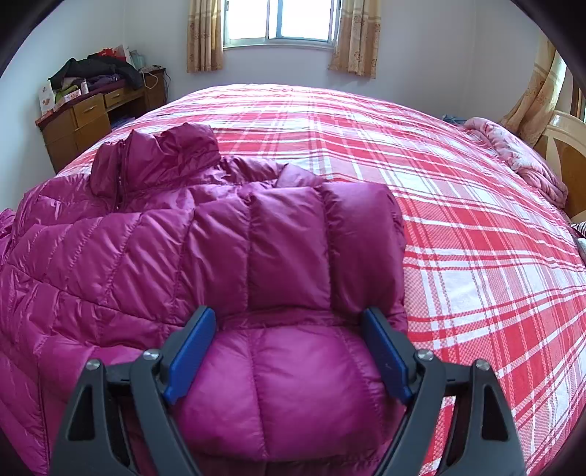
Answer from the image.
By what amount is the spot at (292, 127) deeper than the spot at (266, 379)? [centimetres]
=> 26.5
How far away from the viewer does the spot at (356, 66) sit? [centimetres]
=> 119.7
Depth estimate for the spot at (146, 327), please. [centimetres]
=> 10.0
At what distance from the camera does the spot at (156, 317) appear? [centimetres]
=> 10.4
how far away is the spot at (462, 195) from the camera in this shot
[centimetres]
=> 24.3
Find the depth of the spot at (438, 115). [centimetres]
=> 139.8
